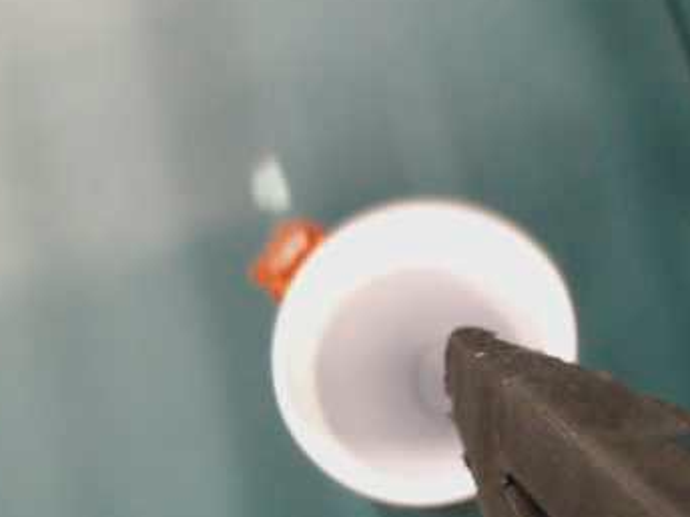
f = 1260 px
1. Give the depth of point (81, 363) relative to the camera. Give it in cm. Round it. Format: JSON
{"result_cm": 44}
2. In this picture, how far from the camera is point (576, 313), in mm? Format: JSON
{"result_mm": 428}
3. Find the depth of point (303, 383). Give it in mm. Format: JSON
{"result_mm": 353}
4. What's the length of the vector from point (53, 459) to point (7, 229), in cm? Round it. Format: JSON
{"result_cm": 9}
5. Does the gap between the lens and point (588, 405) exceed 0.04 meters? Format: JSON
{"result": true}
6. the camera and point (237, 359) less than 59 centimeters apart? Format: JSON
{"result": true}
